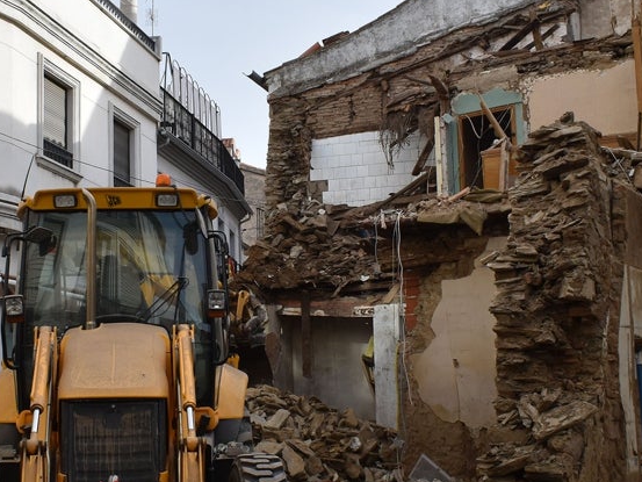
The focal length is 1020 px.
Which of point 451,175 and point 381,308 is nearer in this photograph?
point 381,308

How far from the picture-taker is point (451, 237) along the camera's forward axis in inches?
460

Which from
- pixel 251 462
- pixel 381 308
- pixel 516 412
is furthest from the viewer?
pixel 381 308

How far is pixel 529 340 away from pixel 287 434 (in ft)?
15.5

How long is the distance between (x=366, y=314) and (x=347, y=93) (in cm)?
469

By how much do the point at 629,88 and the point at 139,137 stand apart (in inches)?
432

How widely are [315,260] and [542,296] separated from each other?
9517 mm

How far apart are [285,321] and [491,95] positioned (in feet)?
17.1

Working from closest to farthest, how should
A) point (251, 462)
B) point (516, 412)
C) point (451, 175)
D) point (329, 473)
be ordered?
point (251, 462)
point (516, 412)
point (329, 473)
point (451, 175)

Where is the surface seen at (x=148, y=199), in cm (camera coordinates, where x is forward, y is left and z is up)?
(725, 125, 30)

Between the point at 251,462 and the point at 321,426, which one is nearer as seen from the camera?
the point at 251,462

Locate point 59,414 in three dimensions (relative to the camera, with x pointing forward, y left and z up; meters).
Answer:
(6.17, 1.62, -1.07)

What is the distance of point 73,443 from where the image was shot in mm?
6040

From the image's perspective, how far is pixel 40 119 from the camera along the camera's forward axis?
17291 millimetres

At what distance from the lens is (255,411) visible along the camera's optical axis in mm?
13669

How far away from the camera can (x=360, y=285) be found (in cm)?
1749

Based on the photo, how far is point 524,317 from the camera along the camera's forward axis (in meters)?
8.83

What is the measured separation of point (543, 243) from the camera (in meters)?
8.81

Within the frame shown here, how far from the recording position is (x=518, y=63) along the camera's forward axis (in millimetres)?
16756

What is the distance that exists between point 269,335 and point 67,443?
1143cm

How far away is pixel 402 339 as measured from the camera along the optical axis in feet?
41.3

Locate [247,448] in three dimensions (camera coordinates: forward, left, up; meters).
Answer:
(6.96, 0.51, -1.43)

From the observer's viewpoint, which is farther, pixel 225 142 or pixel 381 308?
pixel 225 142
